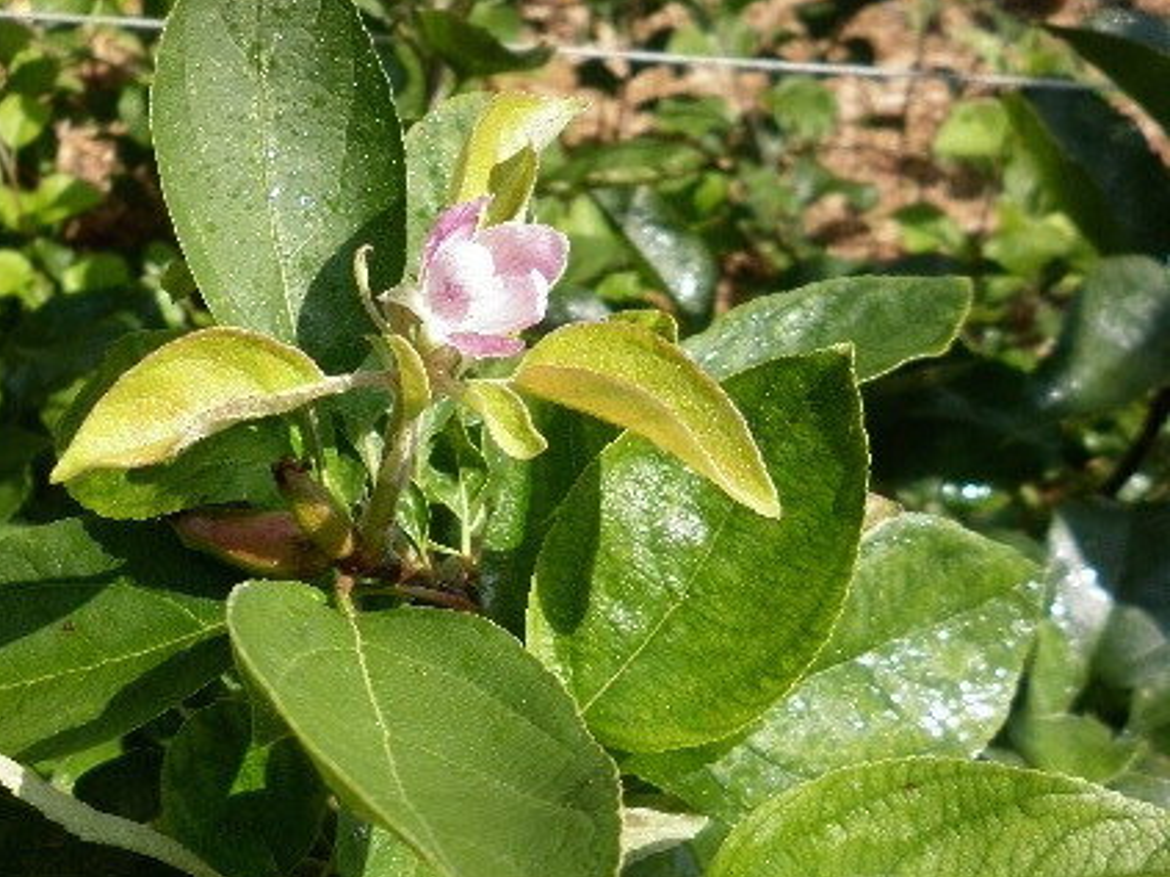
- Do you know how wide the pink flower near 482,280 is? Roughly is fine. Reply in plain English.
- The width of the pink flower near 482,280 is 28 mm.
